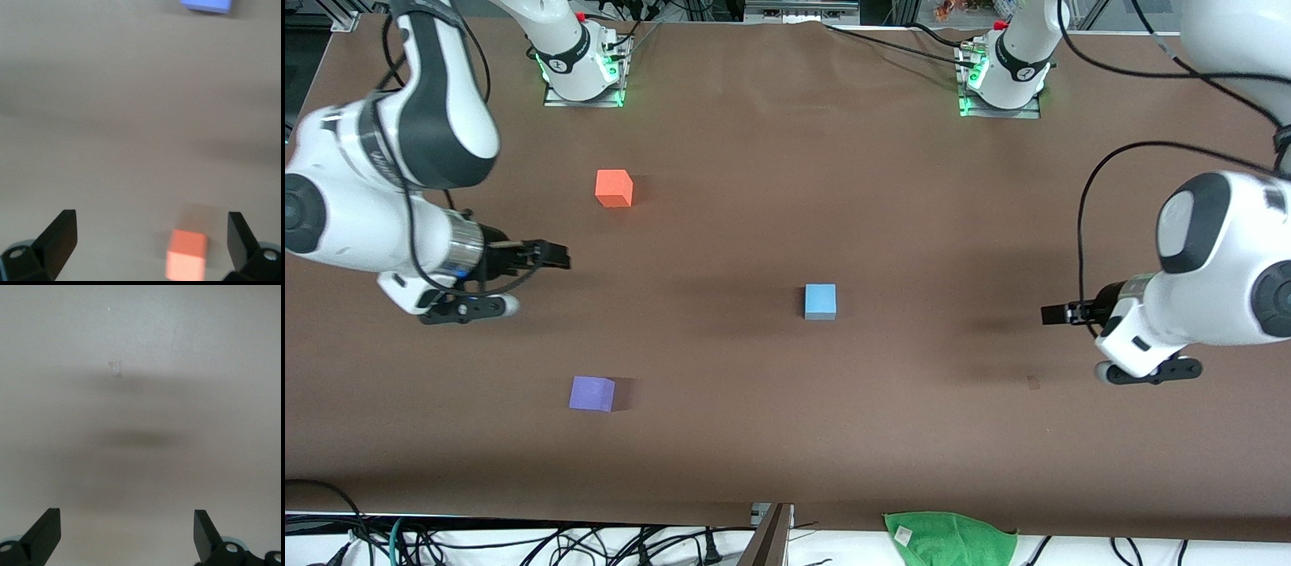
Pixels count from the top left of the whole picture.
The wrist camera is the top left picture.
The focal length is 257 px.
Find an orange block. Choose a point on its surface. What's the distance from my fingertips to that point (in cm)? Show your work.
Where the fingertips would meet: pixel (154, 216), depth ~ 16.4 cm
Orange block: pixel (186, 254), depth ~ 44.2 cm
Forward = object depth - fingertip depth = 44.2 - 16.4 = 27.8 cm
Right of the fingertips ~ 3.7 cm
Down from the fingertips ~ 16.9 cm
Distance = sqrt(forward**2 + right**2 + down**2) = sqrt(27.8**2 + 3.7**2 + 16.9**2) = 32.7 cm
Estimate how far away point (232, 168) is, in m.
0.435
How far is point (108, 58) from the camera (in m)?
0.412
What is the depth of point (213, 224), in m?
0.477
